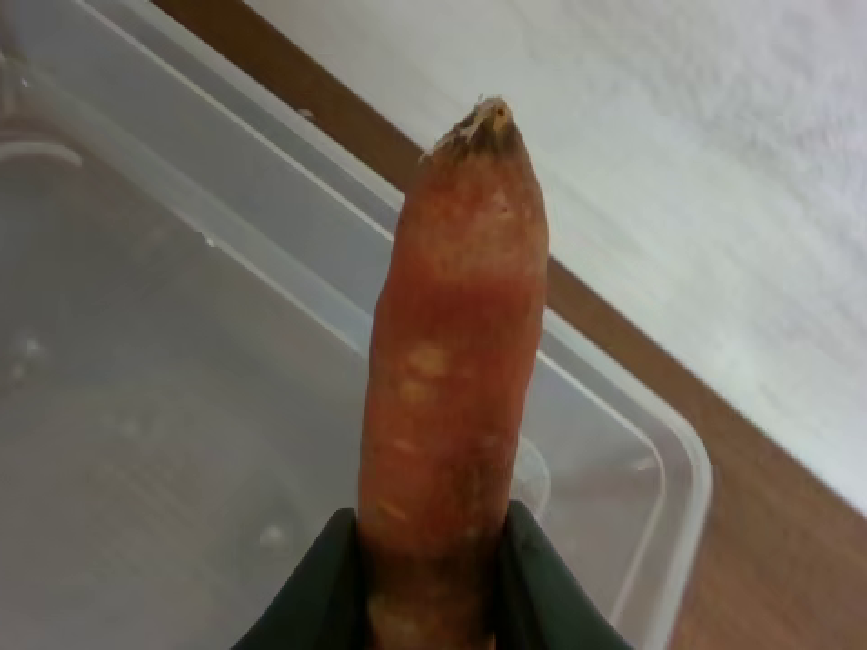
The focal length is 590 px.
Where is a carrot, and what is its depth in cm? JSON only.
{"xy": [460, 300], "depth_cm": 7.4}
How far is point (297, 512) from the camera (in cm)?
23.9
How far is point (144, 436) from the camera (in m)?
0.233
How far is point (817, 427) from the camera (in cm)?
29.9
